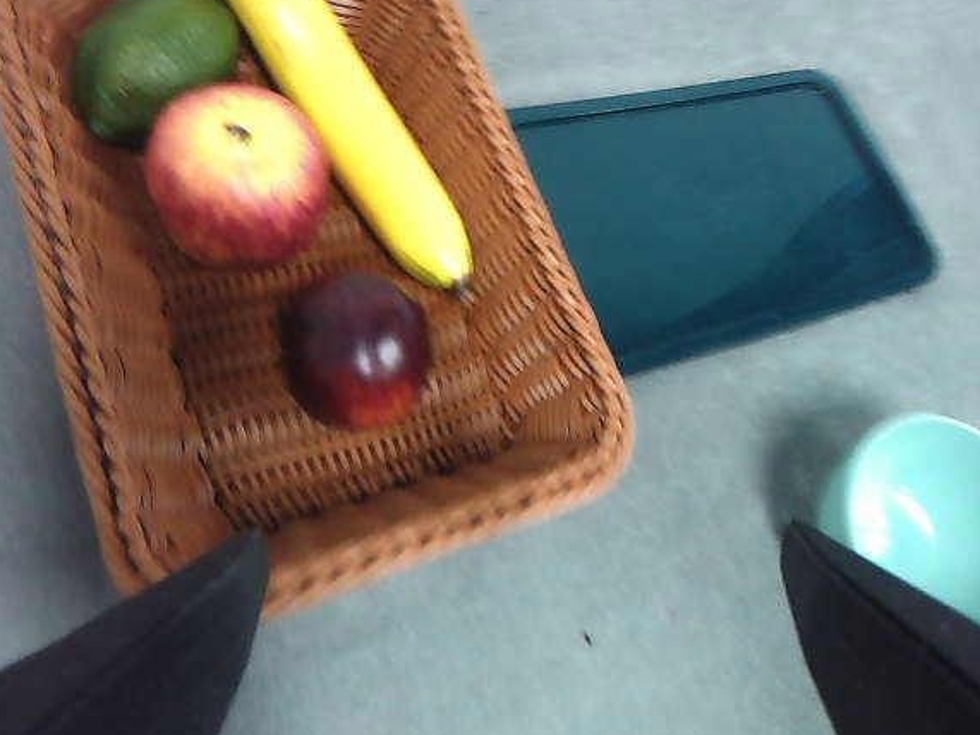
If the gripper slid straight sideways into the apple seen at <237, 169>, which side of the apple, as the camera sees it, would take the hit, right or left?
right
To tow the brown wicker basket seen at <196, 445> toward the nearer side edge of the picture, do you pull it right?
no
